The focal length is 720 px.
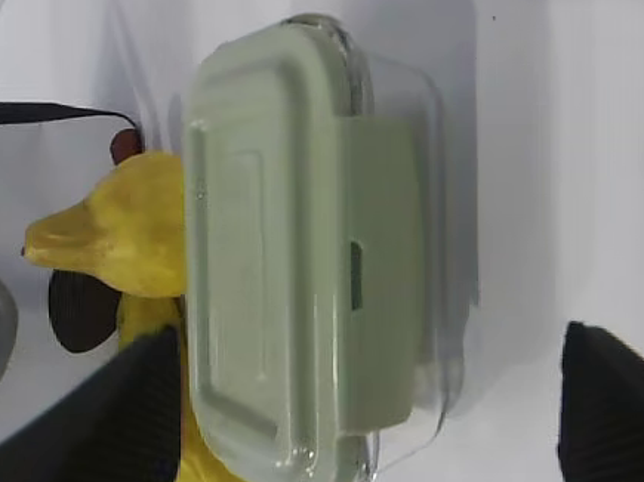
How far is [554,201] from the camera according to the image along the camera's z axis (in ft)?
0.664

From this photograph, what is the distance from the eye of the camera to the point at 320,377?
7.96 inches

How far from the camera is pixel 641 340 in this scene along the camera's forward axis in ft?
0.600

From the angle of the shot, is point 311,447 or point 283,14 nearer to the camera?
point 311,447

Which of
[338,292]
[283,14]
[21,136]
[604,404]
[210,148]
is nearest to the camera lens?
[604,404]

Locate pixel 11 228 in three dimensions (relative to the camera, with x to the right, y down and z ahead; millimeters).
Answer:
(-173, -7, 422)

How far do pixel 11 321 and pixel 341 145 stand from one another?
0.248 m

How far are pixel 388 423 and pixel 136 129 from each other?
0.335 meters

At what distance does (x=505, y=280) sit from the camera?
0.221 m

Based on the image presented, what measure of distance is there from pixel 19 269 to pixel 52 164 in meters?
0.067

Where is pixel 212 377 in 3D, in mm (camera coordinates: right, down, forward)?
(-38, 47, 257)

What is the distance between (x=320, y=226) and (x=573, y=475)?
0.103m

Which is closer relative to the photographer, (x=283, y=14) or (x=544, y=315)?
(x=544, y=315)

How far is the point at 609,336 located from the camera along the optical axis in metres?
0.110

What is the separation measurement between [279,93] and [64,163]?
28.1 centimetres

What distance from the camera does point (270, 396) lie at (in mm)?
222

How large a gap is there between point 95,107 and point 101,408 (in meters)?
0.494

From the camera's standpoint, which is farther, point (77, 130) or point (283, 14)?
point (77, 130)

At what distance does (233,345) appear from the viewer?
24.2cm

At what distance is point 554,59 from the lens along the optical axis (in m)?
0.199

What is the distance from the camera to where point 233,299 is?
23.9 cm

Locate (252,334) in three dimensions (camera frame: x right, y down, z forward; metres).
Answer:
(-0.021, 0.029, 0.229)

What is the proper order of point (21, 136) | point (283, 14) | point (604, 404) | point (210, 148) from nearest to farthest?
point (604, 404) < point (210, 148) < point (283, 14) < point (21, 136)
